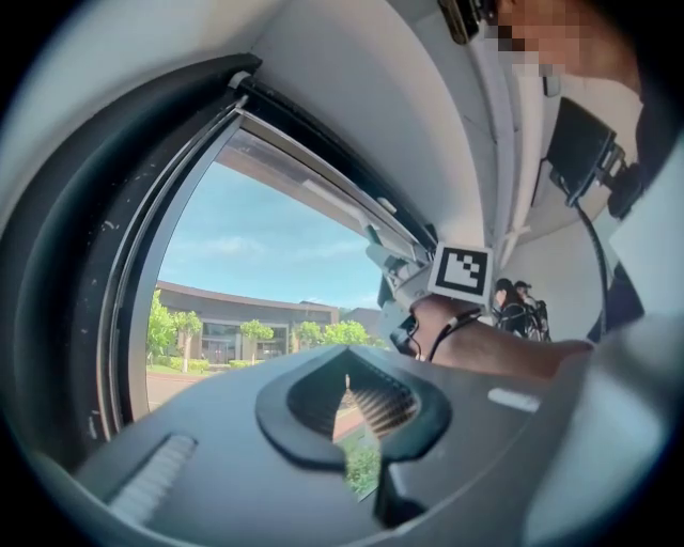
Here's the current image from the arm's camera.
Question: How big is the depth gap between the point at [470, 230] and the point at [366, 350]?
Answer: 664 mm

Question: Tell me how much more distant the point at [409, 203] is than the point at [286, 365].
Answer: 510 mm

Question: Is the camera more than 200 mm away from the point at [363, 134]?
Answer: yes

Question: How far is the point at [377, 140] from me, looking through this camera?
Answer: 353 mm

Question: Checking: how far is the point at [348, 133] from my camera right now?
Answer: 331 mm

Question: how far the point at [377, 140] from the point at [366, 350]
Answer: 477 mm

